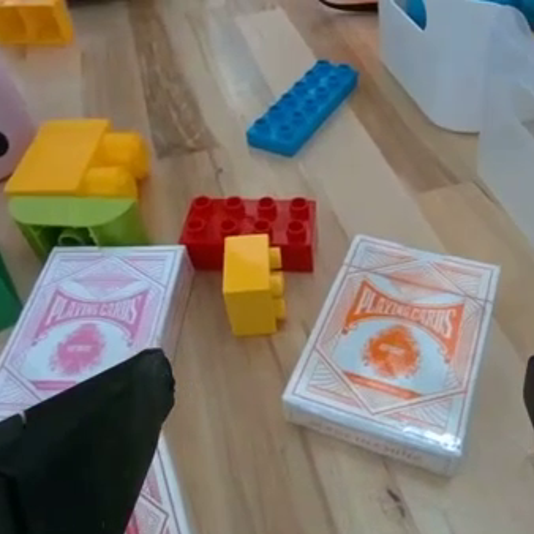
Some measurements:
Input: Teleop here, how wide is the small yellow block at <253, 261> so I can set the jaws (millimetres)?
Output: ~25 mm.
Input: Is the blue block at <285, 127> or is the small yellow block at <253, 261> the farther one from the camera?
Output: The blue block.
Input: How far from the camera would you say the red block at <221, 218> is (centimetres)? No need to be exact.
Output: ~25 cm.
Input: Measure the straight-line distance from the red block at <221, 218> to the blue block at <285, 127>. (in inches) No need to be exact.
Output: ~4 in.
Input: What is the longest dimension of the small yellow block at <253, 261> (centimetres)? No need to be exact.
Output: ~4 cm.
